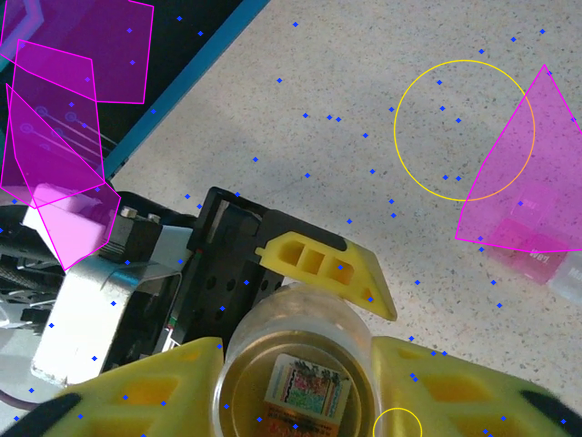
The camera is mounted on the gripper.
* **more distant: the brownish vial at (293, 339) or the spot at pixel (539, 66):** The spot at pixel (539, 66).
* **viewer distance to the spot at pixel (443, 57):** 438 millimeters.
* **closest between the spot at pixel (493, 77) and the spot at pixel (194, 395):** The spot at pixel (194, 395).
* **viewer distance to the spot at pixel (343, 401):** 84 millimeters.
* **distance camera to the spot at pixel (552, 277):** 298 millimeters.
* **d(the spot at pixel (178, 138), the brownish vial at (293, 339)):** 576 millimeters.
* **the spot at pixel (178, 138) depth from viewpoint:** 601 millimeters.
